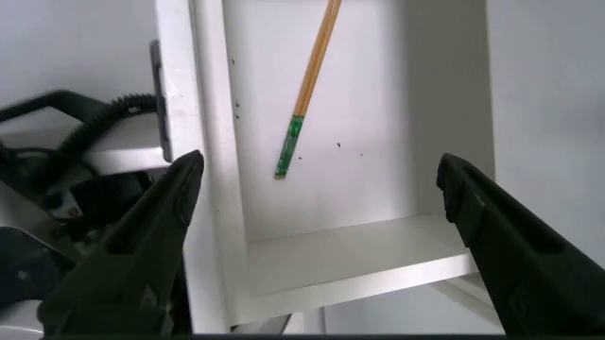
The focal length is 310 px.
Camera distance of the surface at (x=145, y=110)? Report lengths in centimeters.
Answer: 46.5
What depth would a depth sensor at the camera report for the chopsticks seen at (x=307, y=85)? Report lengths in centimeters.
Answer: 35.4
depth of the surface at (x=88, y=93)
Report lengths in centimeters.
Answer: 63.8
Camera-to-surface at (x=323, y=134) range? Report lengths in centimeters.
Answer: 36.2
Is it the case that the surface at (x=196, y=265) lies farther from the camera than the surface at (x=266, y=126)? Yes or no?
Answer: No.
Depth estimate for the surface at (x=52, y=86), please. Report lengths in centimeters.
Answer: 62.9
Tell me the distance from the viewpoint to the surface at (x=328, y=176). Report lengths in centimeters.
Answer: 36.6
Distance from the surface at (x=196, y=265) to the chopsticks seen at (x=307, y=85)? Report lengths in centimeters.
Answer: 24.7
